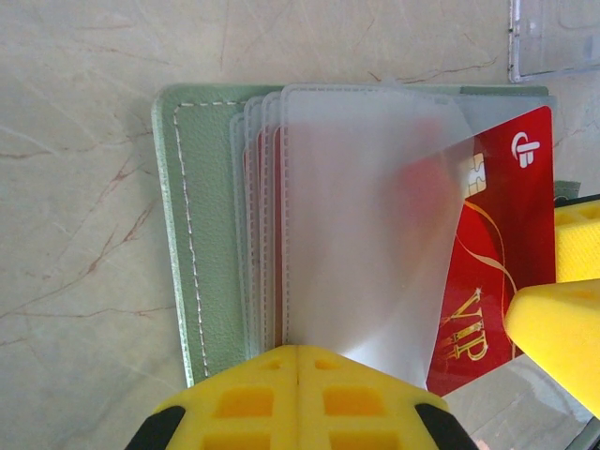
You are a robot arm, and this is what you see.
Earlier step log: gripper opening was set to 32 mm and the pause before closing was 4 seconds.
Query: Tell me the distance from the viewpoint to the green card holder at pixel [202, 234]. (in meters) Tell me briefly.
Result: Depth: 0.076 meters.
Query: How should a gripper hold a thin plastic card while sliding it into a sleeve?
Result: Gently by its edge, without bending it
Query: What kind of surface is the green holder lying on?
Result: A veined, marble-like surface
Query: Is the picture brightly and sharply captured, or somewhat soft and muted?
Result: It is somewhat soft and muted, though the main objects are still clear.
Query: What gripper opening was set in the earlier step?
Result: 32 mm
